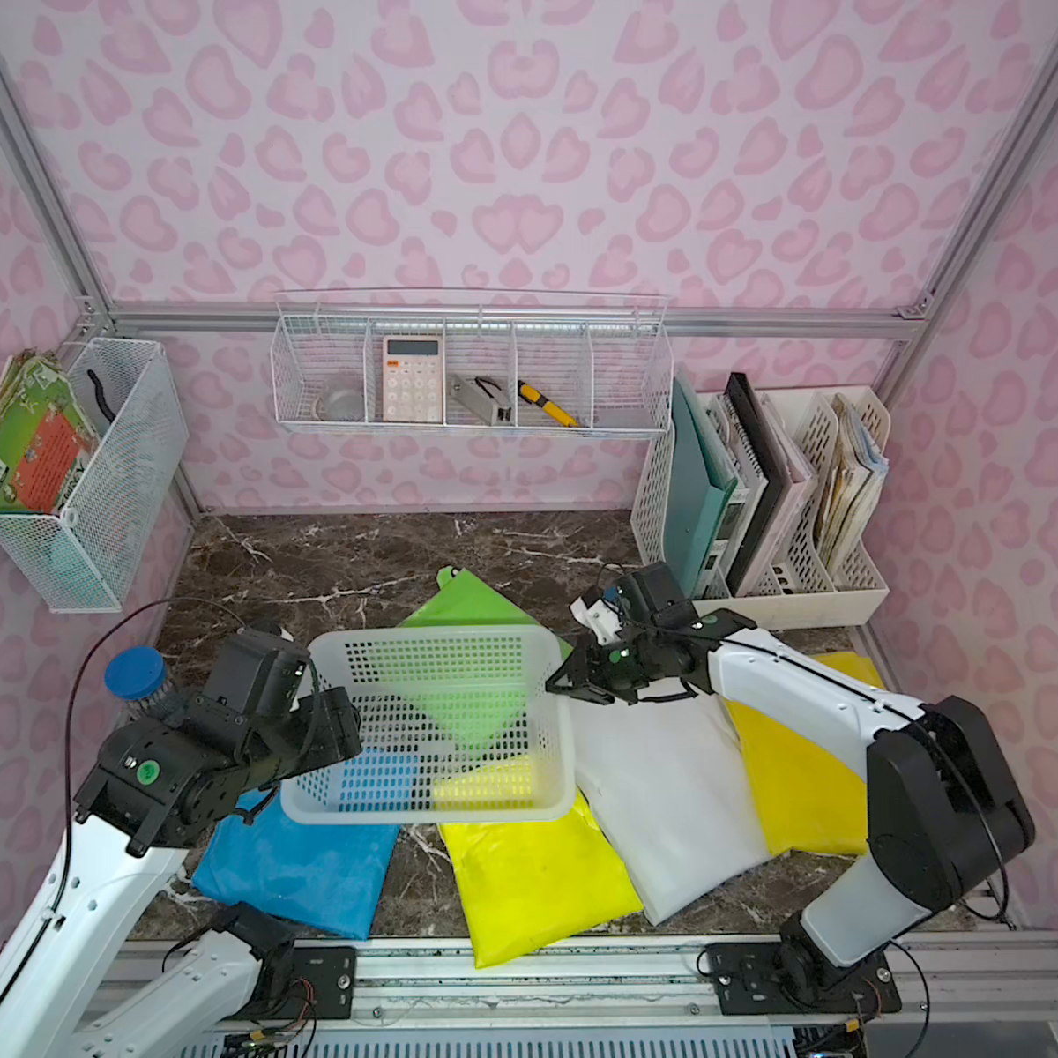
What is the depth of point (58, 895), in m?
0.402
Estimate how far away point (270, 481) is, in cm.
122.8
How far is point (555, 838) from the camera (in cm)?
83.3
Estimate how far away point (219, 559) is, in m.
1.174
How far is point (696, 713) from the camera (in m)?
0.929
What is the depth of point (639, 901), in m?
0.784
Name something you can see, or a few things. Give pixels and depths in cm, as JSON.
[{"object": "yellow utility knife", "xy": [525, 391], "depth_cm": 100.7}, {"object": "white pink calculator", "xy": [413, 372], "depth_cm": 96.6}, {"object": "green red booklet", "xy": [37, 433], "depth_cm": 74.5}, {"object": "round metal tin", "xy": [335, 404], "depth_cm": 95.3}]
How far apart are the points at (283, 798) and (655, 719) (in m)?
0.503
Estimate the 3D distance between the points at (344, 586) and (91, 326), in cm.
52.5
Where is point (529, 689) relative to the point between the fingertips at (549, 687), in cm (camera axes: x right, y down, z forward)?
-1.9, 2.0, 8.7
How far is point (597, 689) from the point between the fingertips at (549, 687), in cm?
10.0
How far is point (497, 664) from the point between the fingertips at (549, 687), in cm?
10.5
